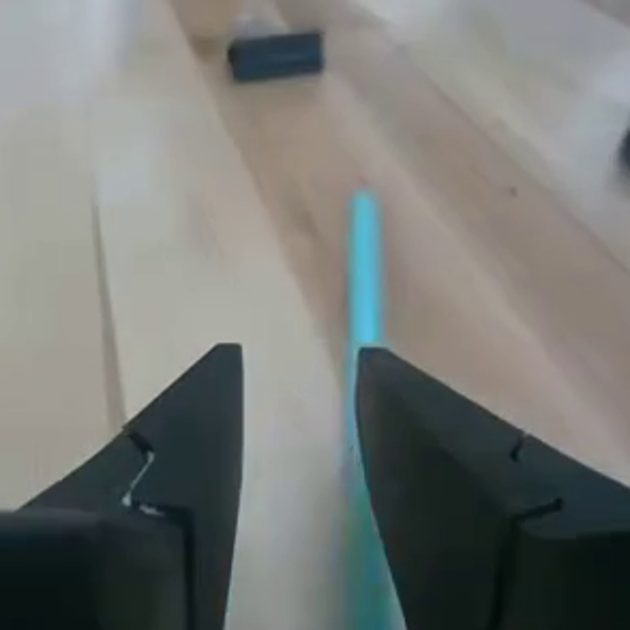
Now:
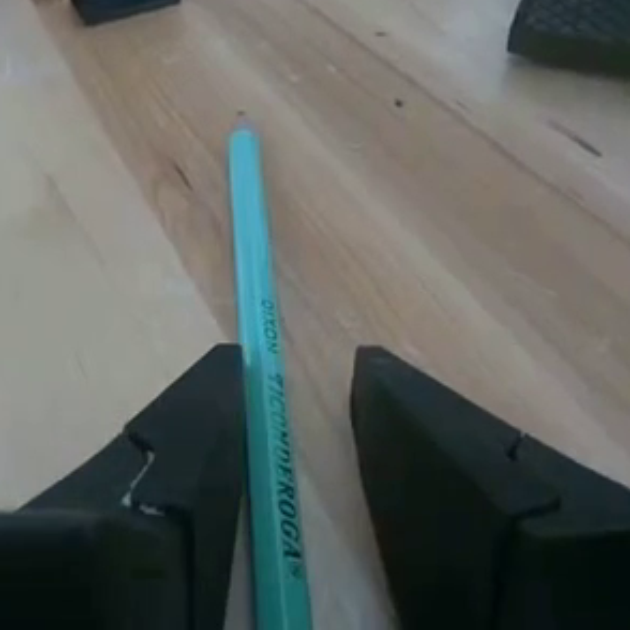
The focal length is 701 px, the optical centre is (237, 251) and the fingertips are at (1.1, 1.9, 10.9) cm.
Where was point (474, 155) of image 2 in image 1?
[577, 249]
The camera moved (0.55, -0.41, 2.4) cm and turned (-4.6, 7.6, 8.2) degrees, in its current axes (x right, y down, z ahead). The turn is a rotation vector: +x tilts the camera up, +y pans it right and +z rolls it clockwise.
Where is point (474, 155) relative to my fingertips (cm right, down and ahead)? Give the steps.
Match in image 1: (577, 249)
Lens distortion: small, but the shift is too small to rely on once the turn is undone
Estimated depth ≈ 12.9 cm
Right of the camera = (x - centre x) · depth / focal length = (474 - 237) · 12.9 / 701 = 4.4 cm
Down from the camera = (y - centre y) · depth / focal length = (155 - 251) · 12.9 / 701 = -1.8 cm
Offset = (right, down, depth) - fingertips = (4.4, -1.8, 12.9) - (1.1, 1.9, 10.9) = (3.3, -3.7, 2.0) cm
Would closing now pinch that exact spot? no
